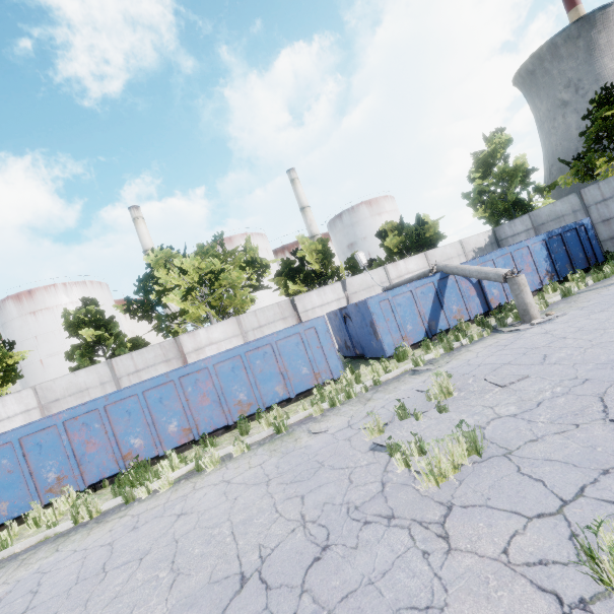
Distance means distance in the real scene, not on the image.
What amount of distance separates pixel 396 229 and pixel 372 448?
2224cm

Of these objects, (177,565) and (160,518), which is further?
(160,518)

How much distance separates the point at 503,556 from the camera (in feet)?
8.63

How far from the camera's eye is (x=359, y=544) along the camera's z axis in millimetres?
3354

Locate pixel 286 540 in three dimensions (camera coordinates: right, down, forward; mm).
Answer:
(-241, 2805, 3851)

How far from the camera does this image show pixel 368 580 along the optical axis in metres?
2.89

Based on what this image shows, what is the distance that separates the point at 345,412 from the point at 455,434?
12.4 feet

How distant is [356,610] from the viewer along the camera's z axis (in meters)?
2.64

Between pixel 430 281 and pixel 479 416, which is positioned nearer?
pixel 479 416

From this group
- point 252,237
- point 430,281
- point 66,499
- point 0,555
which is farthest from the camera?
point 252,237

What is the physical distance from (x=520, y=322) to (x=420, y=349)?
3.11 m

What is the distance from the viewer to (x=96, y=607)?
12.9 feet

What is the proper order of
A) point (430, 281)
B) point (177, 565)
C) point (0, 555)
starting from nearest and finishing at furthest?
1. point (177, 565)
2. point (0, 555)
3. point (430, 281)

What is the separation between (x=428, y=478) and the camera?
12.6ft

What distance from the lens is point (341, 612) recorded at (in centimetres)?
268

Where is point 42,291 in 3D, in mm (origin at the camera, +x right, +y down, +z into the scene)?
(-32491, -1817, 40502)

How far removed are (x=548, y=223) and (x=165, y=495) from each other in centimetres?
2232

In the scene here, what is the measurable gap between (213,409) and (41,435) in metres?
4.26

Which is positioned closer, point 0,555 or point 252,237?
point 0,555

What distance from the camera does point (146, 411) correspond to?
357 inches

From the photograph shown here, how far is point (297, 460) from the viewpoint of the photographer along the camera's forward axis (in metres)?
5.97

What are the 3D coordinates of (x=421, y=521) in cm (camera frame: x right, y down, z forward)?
(121, 226, 335)

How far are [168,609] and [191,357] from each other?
527 inches
